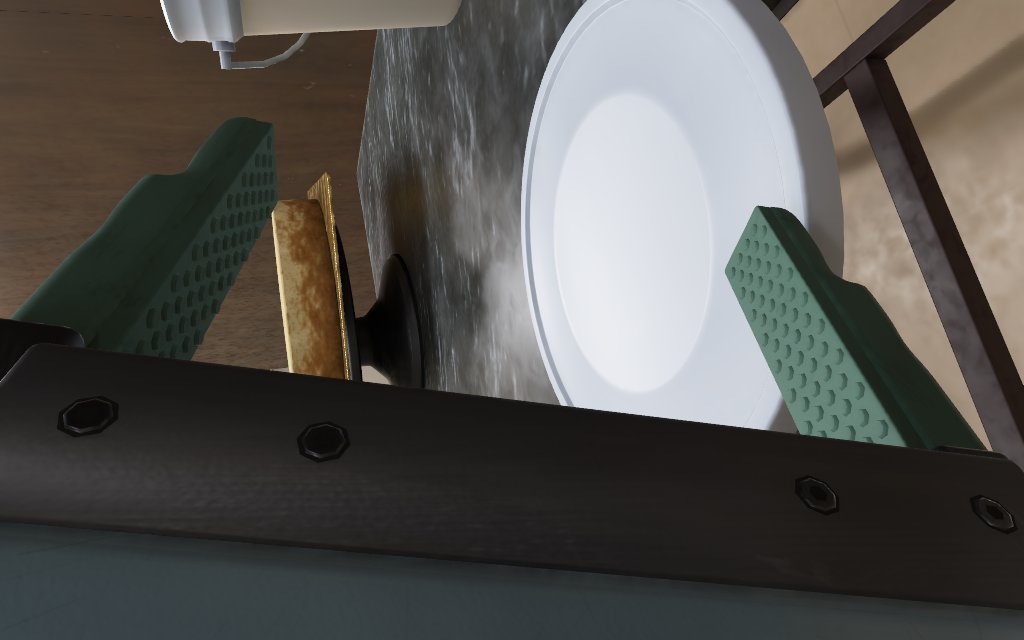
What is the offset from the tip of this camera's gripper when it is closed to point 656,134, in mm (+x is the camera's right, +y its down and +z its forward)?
(50, -38, 75)

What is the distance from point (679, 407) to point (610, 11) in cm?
15.3

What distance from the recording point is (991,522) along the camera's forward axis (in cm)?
6.7

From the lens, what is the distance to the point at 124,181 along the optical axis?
1431 millimetres

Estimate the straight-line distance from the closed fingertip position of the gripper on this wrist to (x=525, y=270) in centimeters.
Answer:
20.0

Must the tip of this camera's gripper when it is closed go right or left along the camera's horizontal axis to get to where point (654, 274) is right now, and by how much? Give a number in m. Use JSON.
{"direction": "right", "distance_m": 0.051}

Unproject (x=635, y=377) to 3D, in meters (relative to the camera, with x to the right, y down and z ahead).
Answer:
(0.050, 0.023, 0.257)

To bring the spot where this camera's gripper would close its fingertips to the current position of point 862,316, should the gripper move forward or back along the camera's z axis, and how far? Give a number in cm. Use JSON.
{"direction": "back", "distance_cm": 3.1}

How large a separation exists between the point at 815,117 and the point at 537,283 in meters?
0.189

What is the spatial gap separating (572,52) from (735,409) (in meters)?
0.169

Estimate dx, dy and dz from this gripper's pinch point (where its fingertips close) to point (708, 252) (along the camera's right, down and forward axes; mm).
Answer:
(62, 6, 55)

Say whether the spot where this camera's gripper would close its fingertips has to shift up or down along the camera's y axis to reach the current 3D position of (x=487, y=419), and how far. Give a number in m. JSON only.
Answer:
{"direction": "down", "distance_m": 0.038}

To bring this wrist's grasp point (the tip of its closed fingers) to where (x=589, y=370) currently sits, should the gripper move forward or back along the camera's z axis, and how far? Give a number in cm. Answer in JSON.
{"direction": "forward", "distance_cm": 14.5}

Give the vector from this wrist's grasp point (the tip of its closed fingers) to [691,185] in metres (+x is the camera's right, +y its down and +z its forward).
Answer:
(0.058, -0.017, 0.060)

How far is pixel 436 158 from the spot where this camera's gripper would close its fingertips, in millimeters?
415

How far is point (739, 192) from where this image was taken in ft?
0.620

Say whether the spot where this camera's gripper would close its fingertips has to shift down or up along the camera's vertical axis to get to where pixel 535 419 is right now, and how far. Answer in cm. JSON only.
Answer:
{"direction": "down", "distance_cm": 3.8}

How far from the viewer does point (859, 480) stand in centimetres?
6.9

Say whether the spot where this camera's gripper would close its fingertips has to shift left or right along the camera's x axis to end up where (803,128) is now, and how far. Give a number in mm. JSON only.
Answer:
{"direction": "right", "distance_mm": 75}

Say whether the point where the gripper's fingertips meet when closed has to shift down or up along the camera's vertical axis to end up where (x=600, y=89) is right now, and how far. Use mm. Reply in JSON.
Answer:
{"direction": "up", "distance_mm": 66}
